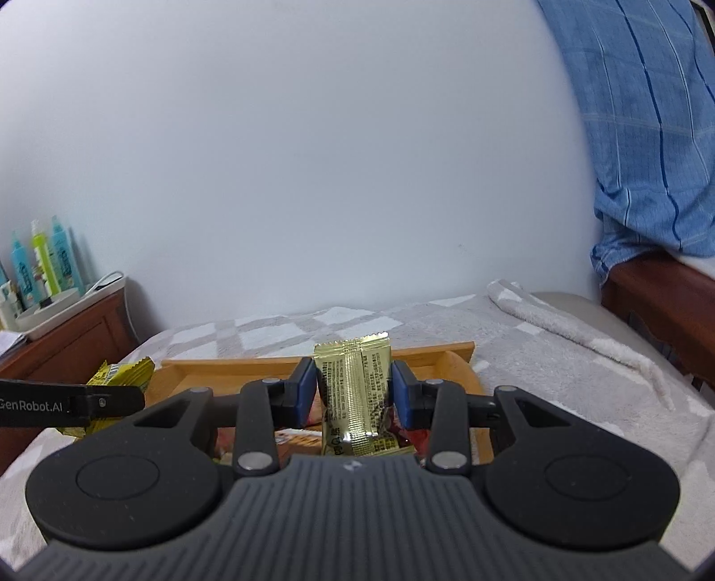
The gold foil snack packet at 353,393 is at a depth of 13.5 cm.
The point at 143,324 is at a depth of 68.7 cm.
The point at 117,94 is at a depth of 50.0 cm.
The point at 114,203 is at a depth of 59.1 cm.
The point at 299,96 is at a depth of 48.3 cm.
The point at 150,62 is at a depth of 47.1 cm.
